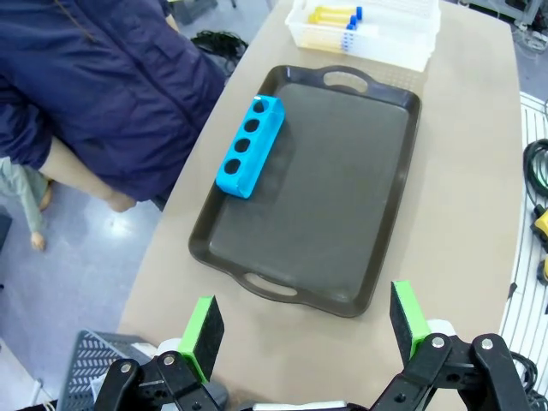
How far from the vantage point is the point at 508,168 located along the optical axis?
433 mm

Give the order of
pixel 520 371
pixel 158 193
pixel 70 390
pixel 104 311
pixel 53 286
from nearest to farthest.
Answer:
pixel 70 390 < pixel 520 371 < pixel 158 193 < pixel 104 311 < pixel 53 286

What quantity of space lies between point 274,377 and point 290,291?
0.133m

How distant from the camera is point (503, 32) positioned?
1.689 ft

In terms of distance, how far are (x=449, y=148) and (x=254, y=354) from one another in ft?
1.507

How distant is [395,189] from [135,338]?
0.478 metres

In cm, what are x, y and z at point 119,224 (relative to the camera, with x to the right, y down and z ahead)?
(-92.1, 8.5, 167.0)

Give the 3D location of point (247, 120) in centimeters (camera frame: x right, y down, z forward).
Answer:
(-4.7, -14.5, 48.6)

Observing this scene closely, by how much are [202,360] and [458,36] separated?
756 mm

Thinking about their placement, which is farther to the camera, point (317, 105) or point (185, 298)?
point (317, 105)

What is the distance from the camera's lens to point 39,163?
46.8 cm

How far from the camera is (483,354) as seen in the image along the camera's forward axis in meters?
0.075

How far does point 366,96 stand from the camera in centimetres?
52.3

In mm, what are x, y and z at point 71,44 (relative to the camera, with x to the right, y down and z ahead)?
(-332, -269, 374)

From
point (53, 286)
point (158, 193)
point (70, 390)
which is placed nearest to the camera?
point (70, 390)

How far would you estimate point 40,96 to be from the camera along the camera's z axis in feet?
1.318

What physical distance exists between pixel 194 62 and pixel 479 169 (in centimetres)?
59.2

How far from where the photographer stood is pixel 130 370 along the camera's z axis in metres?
0.088

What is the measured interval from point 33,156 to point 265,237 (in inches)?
17.99

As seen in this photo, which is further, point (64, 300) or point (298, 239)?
point (64, 300)

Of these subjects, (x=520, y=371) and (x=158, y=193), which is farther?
(x=158, y=193)

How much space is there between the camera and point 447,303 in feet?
1.298

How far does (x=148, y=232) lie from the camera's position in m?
1.608
